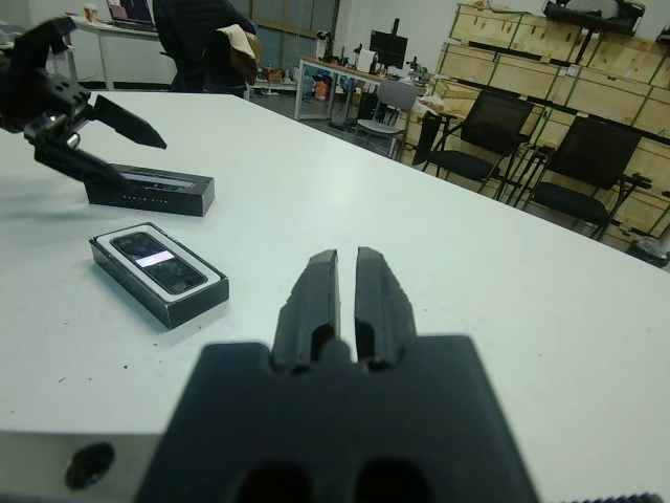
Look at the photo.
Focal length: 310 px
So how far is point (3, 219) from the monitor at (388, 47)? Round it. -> 396 centimeters
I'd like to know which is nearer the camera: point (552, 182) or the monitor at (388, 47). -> Point (552, 182)
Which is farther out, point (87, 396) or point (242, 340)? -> Point (242, 340)
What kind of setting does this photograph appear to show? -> It appears to show an indoor office or laboratory workspace.
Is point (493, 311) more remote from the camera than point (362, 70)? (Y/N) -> N
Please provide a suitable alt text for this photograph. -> A robot gripper faces a white table in a workspace, with a second gripper near two dark boxes on the left.
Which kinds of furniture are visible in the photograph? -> Tables and chairs
